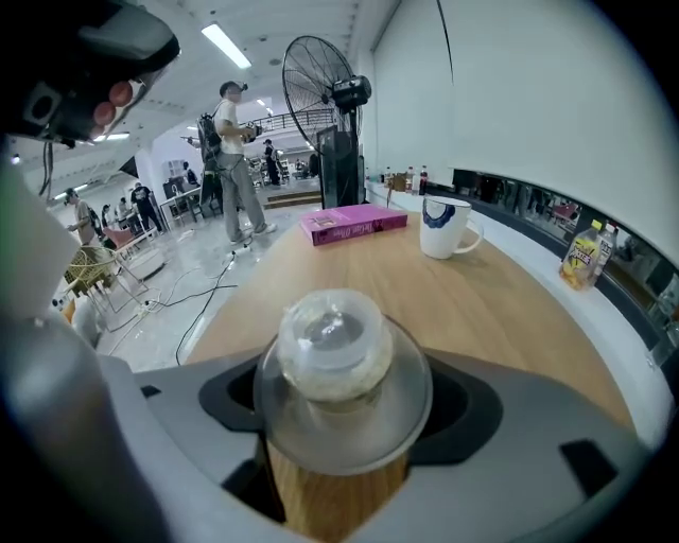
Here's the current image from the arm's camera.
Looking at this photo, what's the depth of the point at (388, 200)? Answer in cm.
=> 150.2 centimeters
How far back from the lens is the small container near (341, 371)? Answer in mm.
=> 62 millimeters
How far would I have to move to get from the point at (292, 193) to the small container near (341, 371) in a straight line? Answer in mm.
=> 3782 millimeters
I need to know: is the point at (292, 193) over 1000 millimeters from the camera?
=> yes
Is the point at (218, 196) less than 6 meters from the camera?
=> yes
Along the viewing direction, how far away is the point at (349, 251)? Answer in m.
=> 0.285 meters
